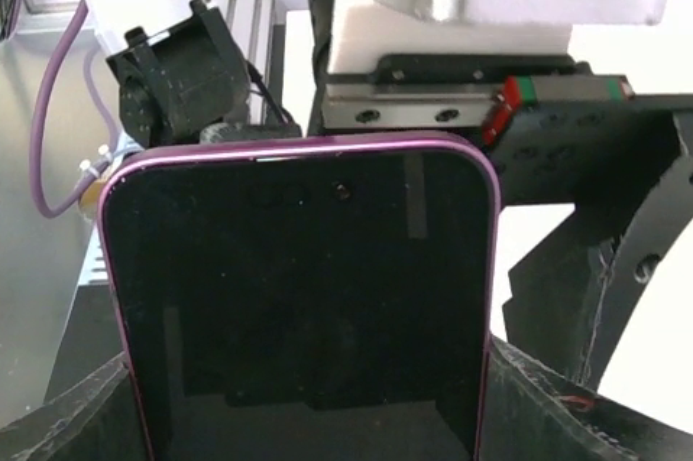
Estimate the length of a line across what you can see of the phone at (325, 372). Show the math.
True size ≈ 6.8 cm
Edges: (132, 372), (483, 372)
Apparent size = 483 - 132 = 351 px
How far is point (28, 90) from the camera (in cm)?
63.1
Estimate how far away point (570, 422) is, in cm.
9.9
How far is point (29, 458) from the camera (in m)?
0.080
